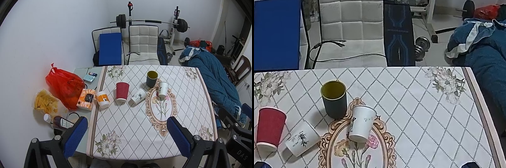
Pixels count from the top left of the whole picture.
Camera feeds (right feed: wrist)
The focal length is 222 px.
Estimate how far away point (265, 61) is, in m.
1.285
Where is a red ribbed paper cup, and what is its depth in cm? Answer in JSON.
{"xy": [270, 128], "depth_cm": 62.0}
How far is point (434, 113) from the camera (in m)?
0.729
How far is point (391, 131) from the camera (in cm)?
68.7
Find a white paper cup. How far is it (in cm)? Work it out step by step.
Position in the image: (362, 122)
Edges: (356, 142), (365, 106)
Apparent size = sqrt((365 - 356)^2 + (142 - 106)^2) = 37 px
Physical size: about 11.0 cm
Distance = focal length * physical size / apparent size = 222 * 11.0 / 37 = 66.0 cm
